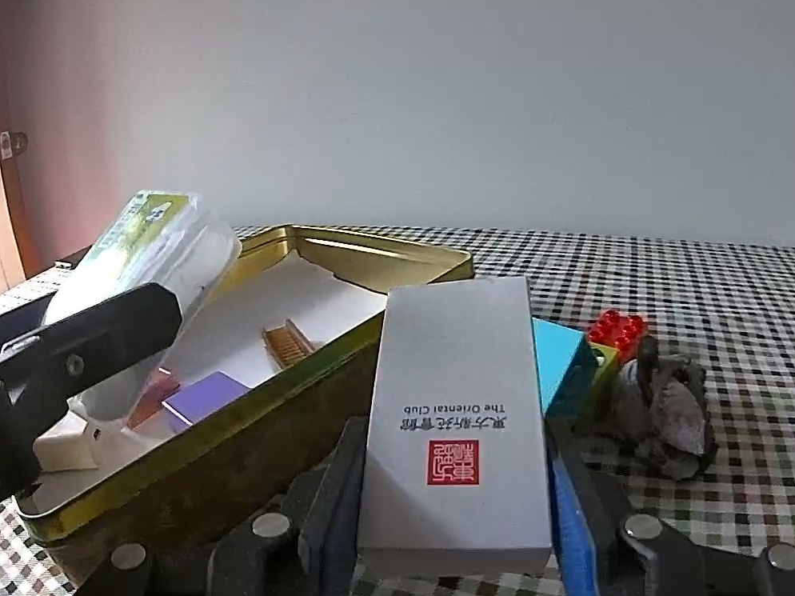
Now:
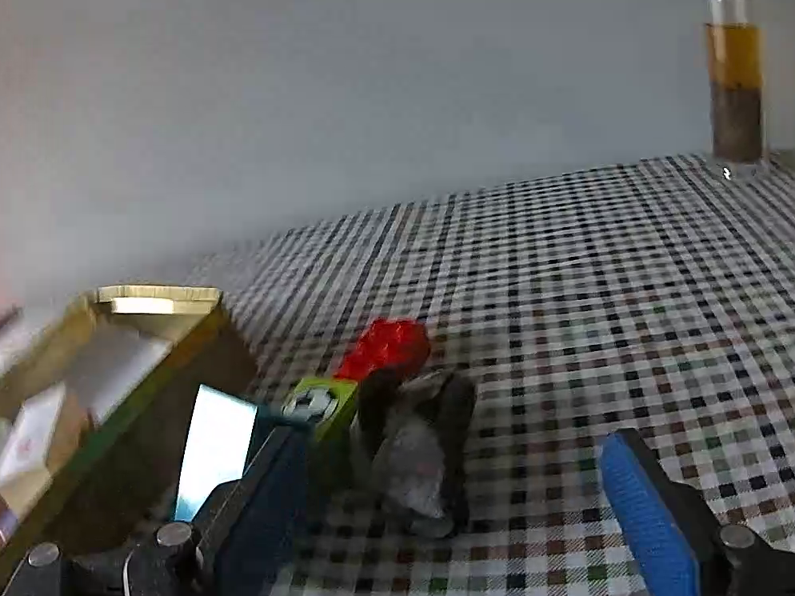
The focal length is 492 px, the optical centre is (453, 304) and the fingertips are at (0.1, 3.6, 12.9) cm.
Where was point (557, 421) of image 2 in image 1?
[755, 416]
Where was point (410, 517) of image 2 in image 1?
[666, 456]
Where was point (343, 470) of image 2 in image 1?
[603, 416]
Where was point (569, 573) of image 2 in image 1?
[779, 517]
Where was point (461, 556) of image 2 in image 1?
[697, 496]
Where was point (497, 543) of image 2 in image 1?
[724, 491]
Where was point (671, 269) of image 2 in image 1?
out of view
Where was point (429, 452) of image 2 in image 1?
[692, 404]
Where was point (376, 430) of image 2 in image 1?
[645, 383]
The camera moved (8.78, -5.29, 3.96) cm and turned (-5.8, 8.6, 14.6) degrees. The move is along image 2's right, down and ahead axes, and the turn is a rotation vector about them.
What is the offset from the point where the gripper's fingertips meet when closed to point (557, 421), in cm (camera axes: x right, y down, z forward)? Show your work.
In image 1: (755, 416)
Lens distortion: large, but it has little effect on this depth
With the camera's turn undone = (755, 416) rotated by (5.8, -8.6, -14.6) degrees = (670, 295)
Parallax in y = 295 − 421 = -126 px
Pixels from centre = 295 − 304 = -9 px
Depth = (focal length × move down − pixels from centre × move ahead) ÷ parallax = (492 × (-5.29) − (-9) × 3.96) ÷ (-126) = (-2602.68 − (-35.64)) ÷ (-126) = -2567.04 ÷ (-126) = 20.4 cm
Right of the camera ≈ 4.5 cm
Down from the camera ≈ 5.0 cm
Offset = (right, down, depth) − fingertips = (4.5, 5.0, 20.4) − (0.1, 3.6, 12.9) = (4.4, 1.4, 7.5) cm
Is that point where the fingertips would close? no
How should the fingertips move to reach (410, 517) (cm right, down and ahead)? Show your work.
In image 1: (666, 456)
Lens distortion: too large to triangulate
Depth ≈ 16.3 cm
Right of the camera ≈ -1.5 cm
Down from the camera ≈ 7.6 cm
Offset = (right, down, depth) − fingertips = (-1.5, 7.6, 16.3) − (0.1, 3.6, 12.9) = (-1.6, 4.0, 3.4) cm
Is that point where the fingertips would close? no
